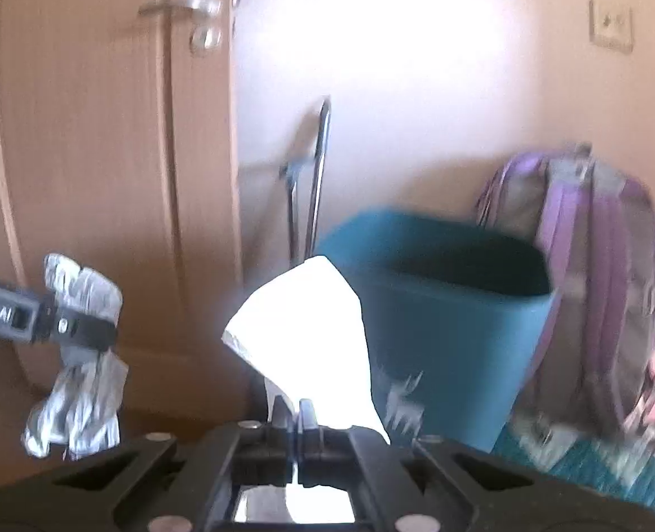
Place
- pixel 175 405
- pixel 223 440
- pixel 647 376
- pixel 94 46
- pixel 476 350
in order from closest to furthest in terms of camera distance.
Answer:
pixel 223 440 < pixel 476 350 < pixel 647 376 < pixel 94 46 < pixel 175 405

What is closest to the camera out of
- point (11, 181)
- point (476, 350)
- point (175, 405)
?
point (476, 350)

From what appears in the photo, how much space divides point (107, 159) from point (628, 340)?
102.1 cm

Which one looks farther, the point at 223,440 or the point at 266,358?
the point at 266,358

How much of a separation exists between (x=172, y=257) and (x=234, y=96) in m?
0.367

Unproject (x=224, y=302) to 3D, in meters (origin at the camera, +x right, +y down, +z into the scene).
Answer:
(-0.222, 0.078, 0.886)

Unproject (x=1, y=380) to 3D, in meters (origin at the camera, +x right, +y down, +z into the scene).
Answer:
(-1.130, 0.375, 1.096)

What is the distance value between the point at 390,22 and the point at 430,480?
30.78 inches

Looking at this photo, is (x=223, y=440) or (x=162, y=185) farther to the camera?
(x=162, y=185)

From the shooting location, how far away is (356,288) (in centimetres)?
33.6

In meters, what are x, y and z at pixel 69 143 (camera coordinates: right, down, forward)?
(-0.562, -0.286, 0.775)

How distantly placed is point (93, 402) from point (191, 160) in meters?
0.658

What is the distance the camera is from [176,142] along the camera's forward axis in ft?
2.488

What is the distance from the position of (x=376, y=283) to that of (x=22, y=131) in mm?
936

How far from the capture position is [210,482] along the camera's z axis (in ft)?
0.214

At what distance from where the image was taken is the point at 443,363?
12.90 inches

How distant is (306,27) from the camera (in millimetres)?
726

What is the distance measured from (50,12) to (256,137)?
58.0cm

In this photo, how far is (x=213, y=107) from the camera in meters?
0.725

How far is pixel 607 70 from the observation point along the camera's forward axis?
1.849ft

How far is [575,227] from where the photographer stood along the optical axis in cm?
57.3

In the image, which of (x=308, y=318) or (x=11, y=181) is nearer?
(x=308, y=318)

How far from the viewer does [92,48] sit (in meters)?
0.691
